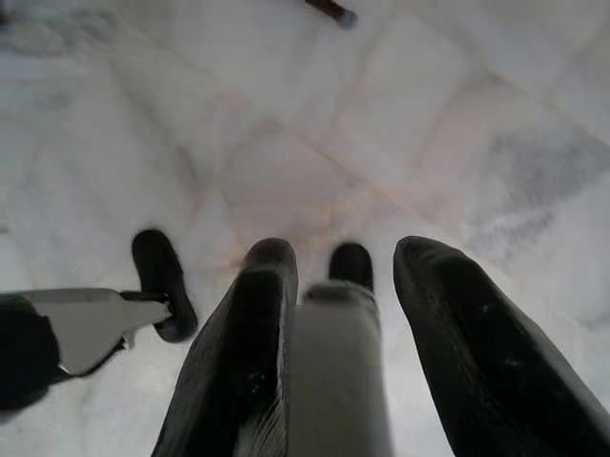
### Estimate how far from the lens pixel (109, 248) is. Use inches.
Maybe 26.4 in.

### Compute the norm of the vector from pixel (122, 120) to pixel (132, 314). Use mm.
Around 359 mm, point to point.

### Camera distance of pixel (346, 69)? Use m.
The camera is 0.630 m from pixel (346, 69).

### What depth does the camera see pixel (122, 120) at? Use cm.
Close to 67.1 cm.

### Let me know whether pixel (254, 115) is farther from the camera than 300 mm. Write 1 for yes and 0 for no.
1

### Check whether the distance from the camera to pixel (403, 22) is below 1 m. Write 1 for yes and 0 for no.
1

